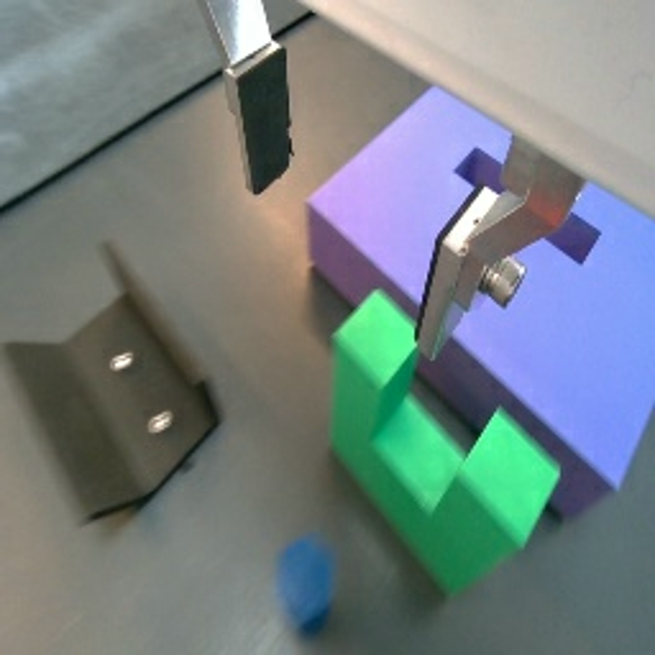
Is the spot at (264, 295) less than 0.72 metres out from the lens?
Yes.
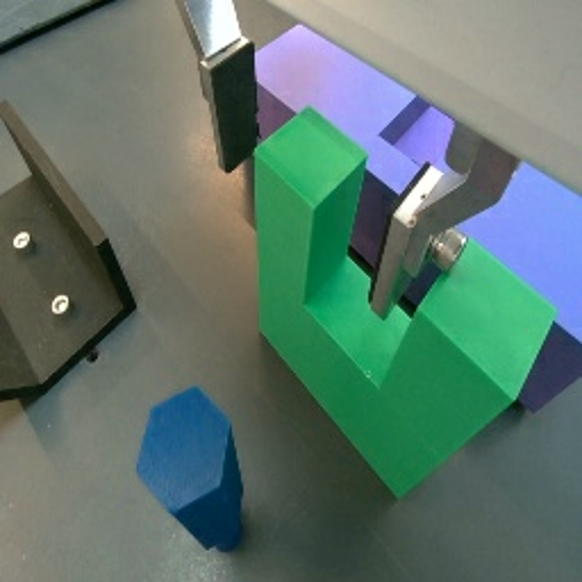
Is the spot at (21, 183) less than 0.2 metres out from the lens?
No.
